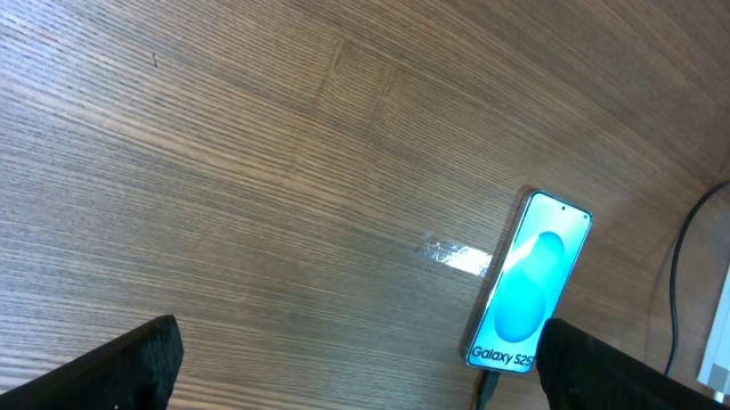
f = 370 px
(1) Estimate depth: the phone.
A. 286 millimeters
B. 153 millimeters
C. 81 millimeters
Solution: A.
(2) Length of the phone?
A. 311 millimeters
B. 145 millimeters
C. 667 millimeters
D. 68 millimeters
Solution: B.
